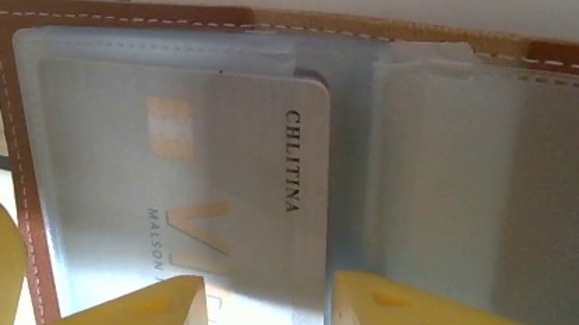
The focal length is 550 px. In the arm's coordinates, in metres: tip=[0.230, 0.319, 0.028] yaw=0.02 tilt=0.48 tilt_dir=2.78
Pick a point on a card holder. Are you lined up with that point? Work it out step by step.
Card holder: at (515, 176)
Going straight down, the gripper lands at: (286, 278)
Offset right in the image ≈ 0.034 m
Offset up in the image ≈ 0.023 m
Image right, in the arm's axes = (cos(yaw), sin(yaw)) = (cos(0.02), sin(0.02)) = (1.000, 0.020)
Image up, in the arm's axes = (-sin(yaw), cos(yaw)) = (-0.020, 1.000)
Move = offset right × image right + offset up × image up = 0.034 × (1.000, 0.020) + 0.023 × (-0.020, 1.000) = (0.034, 0.024) m
Goal = tip + move = (0.230, 0.319) + (0.034, 0.024) = (0.264, 0.343) m
Length of the move = √(0.034² + 0.024²) = 0.042 m
Lined up (within 0.02 m)? 0.042 ≥ 0.02, so no
